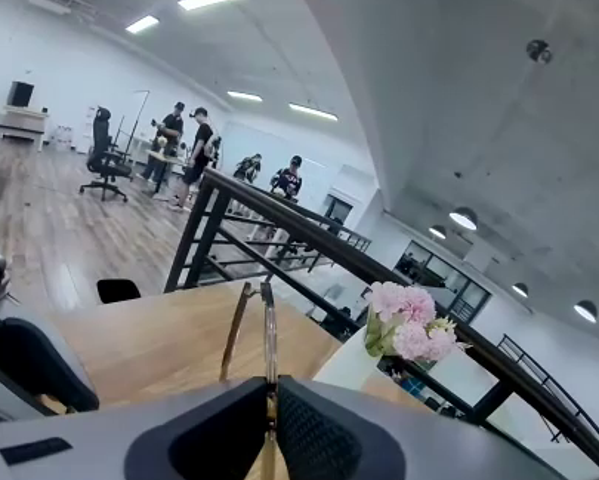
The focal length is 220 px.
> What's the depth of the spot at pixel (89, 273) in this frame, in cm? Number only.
121
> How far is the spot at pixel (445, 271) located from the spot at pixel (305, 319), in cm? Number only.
628
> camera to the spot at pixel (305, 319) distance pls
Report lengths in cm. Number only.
69
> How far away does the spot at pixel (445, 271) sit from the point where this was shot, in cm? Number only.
553
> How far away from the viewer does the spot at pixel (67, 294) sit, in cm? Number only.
95
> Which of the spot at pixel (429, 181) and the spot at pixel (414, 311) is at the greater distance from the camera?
spot at pixel (429, 181)
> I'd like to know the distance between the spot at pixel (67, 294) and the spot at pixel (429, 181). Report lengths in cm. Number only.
593
